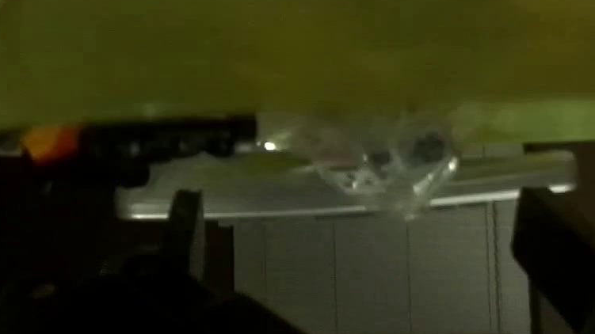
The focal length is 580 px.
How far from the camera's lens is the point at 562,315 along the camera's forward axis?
14.2cm

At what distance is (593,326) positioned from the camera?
9.5 centimetres

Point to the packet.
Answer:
[390,166]

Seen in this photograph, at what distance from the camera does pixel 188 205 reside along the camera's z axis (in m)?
0.14

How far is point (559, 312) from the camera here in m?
0.14

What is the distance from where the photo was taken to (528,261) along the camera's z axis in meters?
0.16
